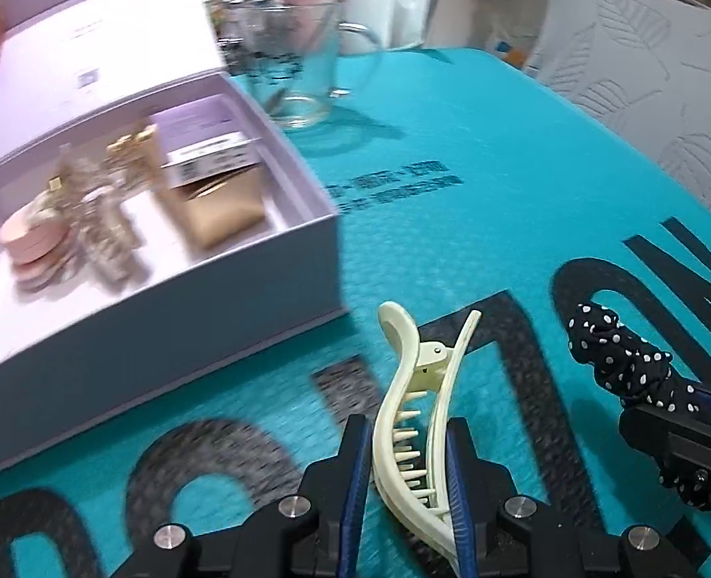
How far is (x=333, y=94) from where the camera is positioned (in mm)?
317

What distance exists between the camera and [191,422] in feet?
0.515

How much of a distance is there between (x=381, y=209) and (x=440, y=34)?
2.007 m

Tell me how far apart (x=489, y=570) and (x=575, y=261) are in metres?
0.207

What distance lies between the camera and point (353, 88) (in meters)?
0.374

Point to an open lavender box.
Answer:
(137,338)

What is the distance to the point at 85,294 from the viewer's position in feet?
0.661

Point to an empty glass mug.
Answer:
[304, 63]

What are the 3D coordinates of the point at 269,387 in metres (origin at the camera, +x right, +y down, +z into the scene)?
(-0.037, 0.041, 0.169)

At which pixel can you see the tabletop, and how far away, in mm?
(472, 244), 227 mm

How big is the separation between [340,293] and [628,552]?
151mm

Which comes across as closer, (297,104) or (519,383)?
(519,383)

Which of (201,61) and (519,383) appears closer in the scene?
(519,383)

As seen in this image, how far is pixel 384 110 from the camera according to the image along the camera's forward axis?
345mm

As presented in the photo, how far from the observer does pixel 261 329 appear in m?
0.173

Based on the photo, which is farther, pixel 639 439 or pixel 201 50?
pixel 201 50

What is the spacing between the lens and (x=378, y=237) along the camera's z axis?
23.0cm

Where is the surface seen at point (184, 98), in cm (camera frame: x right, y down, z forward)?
(-13.6, -14.9, 27.7)

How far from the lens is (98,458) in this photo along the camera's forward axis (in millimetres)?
143

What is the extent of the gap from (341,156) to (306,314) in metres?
0.153
